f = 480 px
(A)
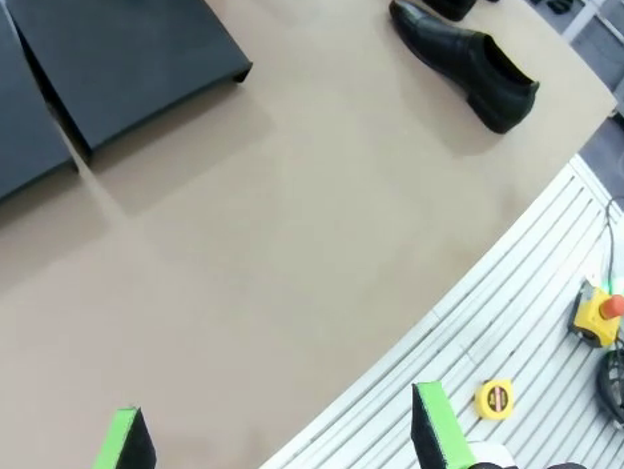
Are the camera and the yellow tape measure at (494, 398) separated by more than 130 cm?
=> nope
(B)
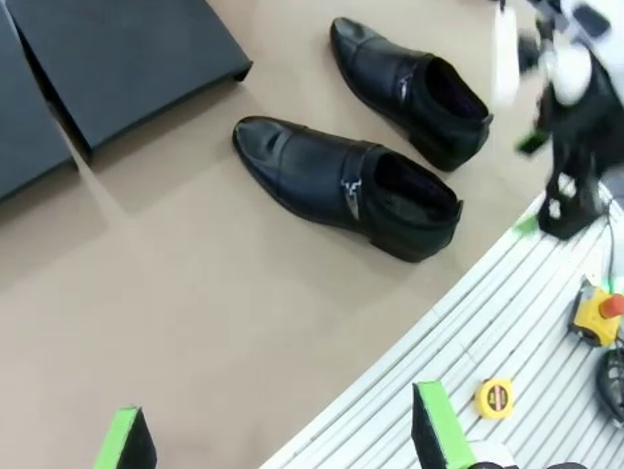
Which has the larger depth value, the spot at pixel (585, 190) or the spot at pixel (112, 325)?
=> spot at pixel (112, 325)
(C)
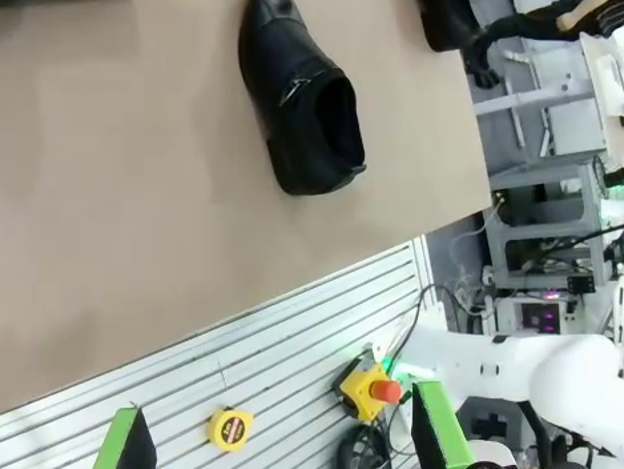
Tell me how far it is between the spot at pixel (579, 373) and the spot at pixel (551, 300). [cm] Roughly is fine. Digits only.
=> 223
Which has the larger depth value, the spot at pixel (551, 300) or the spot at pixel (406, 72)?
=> spot at pixel (551, 300)
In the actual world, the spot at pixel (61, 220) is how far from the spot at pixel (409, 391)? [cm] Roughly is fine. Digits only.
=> 68
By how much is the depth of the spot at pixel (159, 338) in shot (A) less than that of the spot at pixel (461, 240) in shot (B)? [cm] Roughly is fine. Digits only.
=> 13
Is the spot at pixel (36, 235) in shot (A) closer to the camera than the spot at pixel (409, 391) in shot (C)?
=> yep
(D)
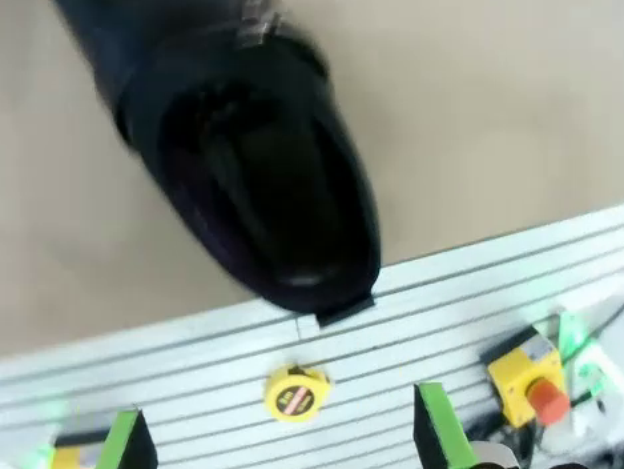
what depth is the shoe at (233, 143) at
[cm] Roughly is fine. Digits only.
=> 16
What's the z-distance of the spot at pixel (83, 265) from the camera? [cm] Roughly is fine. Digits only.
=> 25
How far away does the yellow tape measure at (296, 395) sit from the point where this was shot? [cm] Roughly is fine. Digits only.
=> 46
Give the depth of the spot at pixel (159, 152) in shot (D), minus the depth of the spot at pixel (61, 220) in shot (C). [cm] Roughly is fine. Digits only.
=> -25
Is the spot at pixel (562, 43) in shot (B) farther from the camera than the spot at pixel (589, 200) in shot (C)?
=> nope
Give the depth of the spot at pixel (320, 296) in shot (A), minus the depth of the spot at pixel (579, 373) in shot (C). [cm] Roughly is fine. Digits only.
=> -11
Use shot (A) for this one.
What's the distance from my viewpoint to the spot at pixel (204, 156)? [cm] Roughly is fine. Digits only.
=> 56
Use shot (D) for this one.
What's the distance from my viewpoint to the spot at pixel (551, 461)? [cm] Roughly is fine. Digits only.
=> 61
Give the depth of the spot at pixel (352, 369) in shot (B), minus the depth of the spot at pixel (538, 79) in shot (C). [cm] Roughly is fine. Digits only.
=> -314
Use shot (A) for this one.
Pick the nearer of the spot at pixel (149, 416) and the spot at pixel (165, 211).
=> spot at pixel (149, 416)
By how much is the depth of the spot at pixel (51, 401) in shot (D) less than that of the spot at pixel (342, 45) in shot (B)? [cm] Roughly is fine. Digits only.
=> 21
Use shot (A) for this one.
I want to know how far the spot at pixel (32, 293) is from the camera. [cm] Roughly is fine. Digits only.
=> 45
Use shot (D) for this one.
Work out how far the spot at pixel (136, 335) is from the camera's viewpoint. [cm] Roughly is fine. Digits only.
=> 43
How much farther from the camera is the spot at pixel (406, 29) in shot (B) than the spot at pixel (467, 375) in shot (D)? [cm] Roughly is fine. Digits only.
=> 20
